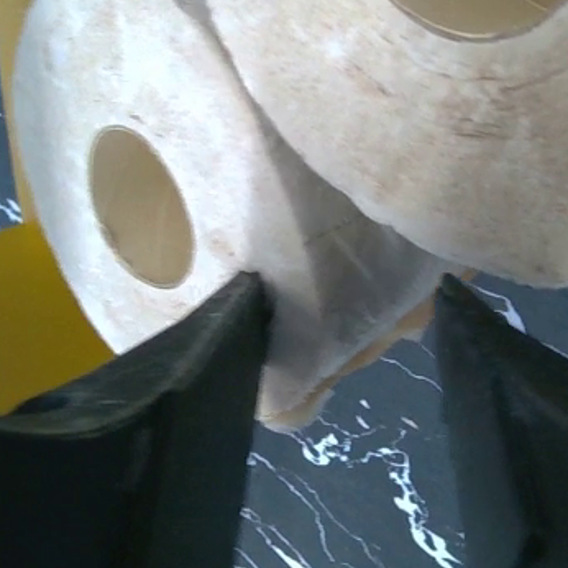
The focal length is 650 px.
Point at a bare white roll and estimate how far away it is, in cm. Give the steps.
Position in the image: (189, 210)
Endpoints: (30, 6), (335, 374)
Size in the image = √((335 − 30)² + (374 − 6)²) = 478 px
Actual size ≈ 11.3 cm
Distance from the camera = focal length × actual size / size in the image = 650 × 11.3 / 478 = 15.4 cm
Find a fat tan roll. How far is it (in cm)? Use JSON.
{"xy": [560, 107], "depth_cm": 8.3}
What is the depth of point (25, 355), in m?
0.32
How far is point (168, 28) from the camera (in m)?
0.13
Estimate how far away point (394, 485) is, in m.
0.30
